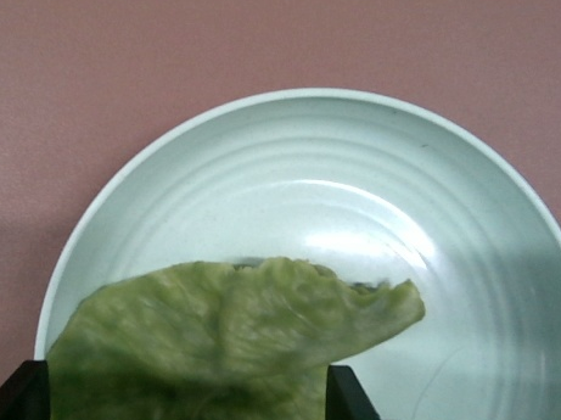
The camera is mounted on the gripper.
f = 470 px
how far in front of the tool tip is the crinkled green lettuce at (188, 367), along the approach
1.0 cm
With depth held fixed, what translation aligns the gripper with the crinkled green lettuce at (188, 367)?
Left: 0.1 cm; up: 0.3 cm
